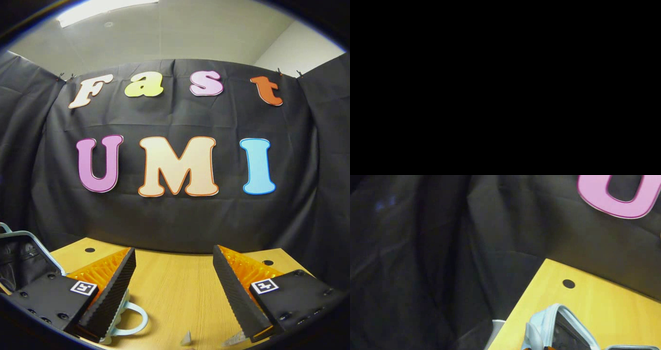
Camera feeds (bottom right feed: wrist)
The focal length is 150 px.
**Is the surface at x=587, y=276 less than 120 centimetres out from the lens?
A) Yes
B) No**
A)

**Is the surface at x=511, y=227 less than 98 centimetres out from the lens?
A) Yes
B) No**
A)

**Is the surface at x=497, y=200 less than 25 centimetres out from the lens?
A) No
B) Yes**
A)

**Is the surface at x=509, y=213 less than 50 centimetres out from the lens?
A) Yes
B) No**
B)

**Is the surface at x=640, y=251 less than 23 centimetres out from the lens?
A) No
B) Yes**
A)

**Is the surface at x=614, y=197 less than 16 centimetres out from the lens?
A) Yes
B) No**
B)

